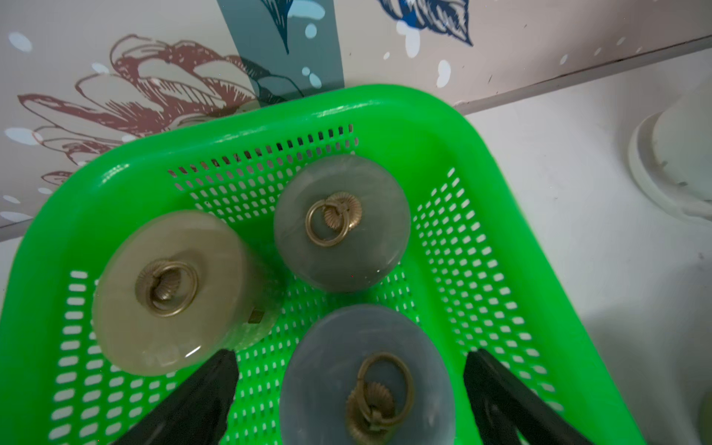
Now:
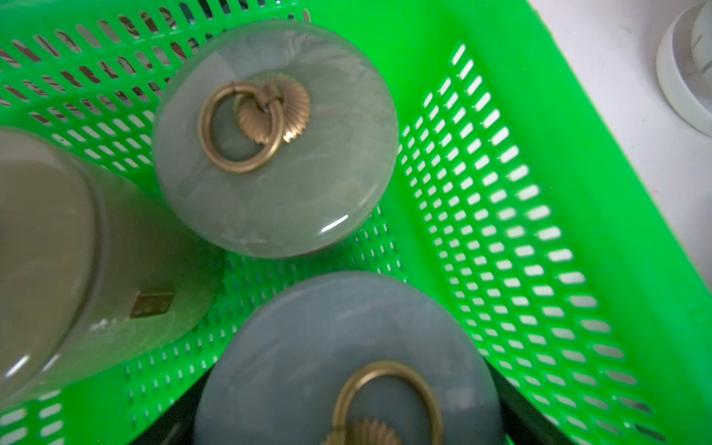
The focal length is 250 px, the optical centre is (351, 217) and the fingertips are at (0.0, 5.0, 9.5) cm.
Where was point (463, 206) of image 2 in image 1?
[457, 266]
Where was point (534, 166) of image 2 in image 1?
[494, 248]
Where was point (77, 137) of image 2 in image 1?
[208, 205]
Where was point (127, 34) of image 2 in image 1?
[256, 155]
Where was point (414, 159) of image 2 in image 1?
[424, 228]
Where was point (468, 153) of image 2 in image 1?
[458, 232]
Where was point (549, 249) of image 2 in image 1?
[506, 301]
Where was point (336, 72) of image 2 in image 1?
[376, 193]
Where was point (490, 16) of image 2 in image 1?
[468, 155]
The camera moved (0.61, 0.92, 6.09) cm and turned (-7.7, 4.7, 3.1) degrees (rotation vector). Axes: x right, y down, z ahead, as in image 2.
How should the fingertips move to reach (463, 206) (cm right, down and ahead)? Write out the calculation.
Same point in image 1: (457, 266)
Lens distortion: small
Corrected for the turn = (457, 266) rotated by (7.7, -4.7, -3.1) degrees = (434, 226)
Parallax in x = 434 - 463 = -29 px
Pixels from centre = 434 - 351 = 83 px
Depth = (focal length * move right - pixels from centre * move ahead) / parallax = (250 * 0.61 - 83 * 6.09) / (-29) = (152.5 - 505.47) / (-29) = -352.97 / (-29) = 12.2 cm
Right of the camera = (x - centre x) * depth / focal length = (463 - 351) * 12.2 / 250 = 5.5 cm
Down from the camera = (y - centre y) * depth / focal length = (206 - 217) * 12.2 / 250 = -0.5 cm
Offset = (right, down, depth) - fingertips = (5.5, -0.5, 12.2) - (0.0, 5.0, 9.5) = (5.5, -5.5, 2.7) cm
Between the fingers? no
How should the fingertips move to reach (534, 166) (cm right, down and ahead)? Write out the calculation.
Same point in image 1: (494, 248)
Lens distortion: small
Corrected for the turn = (494, 248) rotated by (7.7, -4.7, -3.1) degrees = (468, 207)
Parallax in x = 468 - 534 = -66 px
Pixels from centre = 468 - 351 = 117 px
Depth = (focal length * move right - pixels from centre * move ahead) / parallax = (250 * 0.61 - 117 * 6.09) / (-66) = (152.5 - 712.53) / (-66) = -560.03 / (-66) = 8.5 cm
Right of the camera = (x - centre x) * depth / focal length = (534 - 351) * 8.5 / 250 = 6.2 cm
Down from the camera = (y - centre y) * depth / focal length = (166 - 217) * 8.5 / 250 = -1.7 cm
Offset = (right, down, depth) - fingertips = (6.2, -1.7, 8.5) - (0.0, 5.0, 9.5) = (6.2, -6.7, -1.0) cm
Between the fingers? no
